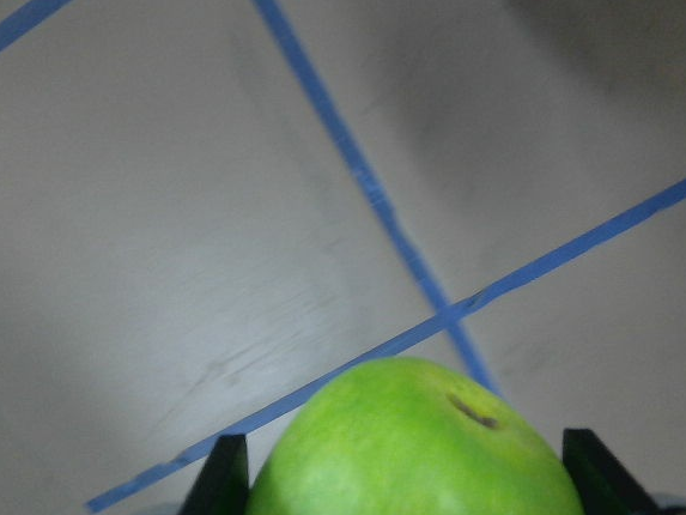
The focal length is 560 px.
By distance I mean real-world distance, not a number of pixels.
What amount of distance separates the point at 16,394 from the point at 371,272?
214 millimetres

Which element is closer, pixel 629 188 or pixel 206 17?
pixel 206 17

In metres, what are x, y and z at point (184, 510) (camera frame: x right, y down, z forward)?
(-0.032, 0.051, 0.114)

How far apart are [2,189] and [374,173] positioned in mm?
187

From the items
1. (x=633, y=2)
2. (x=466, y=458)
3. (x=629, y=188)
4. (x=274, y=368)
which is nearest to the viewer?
(x=466, y=458)

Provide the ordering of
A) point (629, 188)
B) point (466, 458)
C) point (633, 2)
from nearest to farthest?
point (466, 458)
point (633, 2)
point (629, 188)

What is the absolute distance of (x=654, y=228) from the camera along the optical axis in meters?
0.286

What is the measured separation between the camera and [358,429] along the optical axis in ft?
0.413

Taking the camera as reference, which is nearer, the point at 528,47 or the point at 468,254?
the point at 528,47

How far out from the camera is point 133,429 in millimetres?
328

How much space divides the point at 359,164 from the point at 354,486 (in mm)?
188

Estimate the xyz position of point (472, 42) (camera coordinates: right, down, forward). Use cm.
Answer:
(6.1, -10.1, 25.8)

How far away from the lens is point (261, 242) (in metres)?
0.291

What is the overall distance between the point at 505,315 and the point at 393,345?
0.064 meters

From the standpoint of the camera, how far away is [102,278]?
29.8 centimetres

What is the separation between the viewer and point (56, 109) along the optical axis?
271mm

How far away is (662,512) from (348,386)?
0.241 feet

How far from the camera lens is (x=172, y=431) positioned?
12.93 inches

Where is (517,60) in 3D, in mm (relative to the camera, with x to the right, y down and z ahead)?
(83, -94, 261)

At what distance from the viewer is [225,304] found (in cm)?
30.2

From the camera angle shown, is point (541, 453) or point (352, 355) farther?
point (352, 355)

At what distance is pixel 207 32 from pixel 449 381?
7.79 inches

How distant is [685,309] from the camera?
11.87 inches
